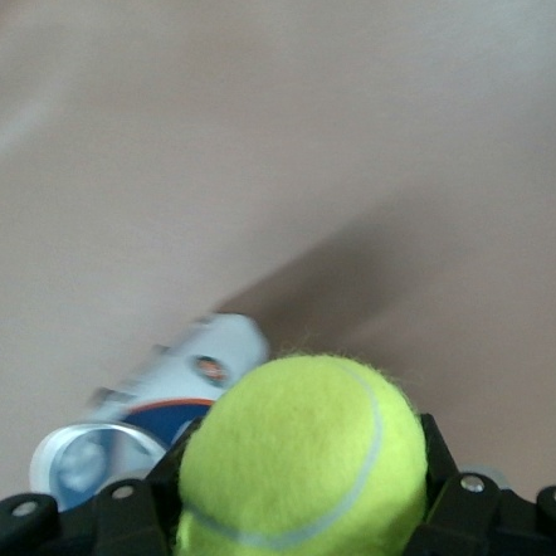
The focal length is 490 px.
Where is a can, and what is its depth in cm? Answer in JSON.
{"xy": [133, 420], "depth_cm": 26.7}
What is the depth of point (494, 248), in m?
0.400
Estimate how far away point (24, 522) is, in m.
0.098
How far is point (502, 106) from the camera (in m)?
0.373
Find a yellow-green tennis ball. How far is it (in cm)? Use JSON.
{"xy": [305, 464], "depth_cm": 11.3}
